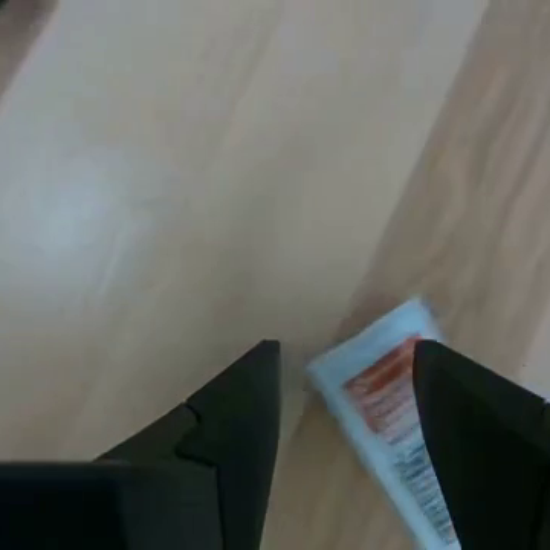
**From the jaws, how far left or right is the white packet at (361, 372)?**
right by 0.1in

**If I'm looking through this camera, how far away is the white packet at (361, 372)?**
~4.5in

